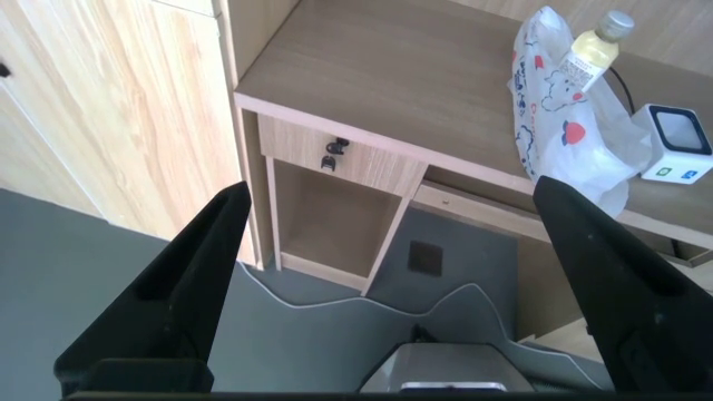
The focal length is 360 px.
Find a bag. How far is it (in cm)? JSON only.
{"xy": [583, 145], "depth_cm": 43.0}
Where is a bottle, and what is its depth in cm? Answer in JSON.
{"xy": [593, 54], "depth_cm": 51.8}
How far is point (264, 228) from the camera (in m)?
0.921
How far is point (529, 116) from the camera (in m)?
0.519
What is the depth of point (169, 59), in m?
0.514
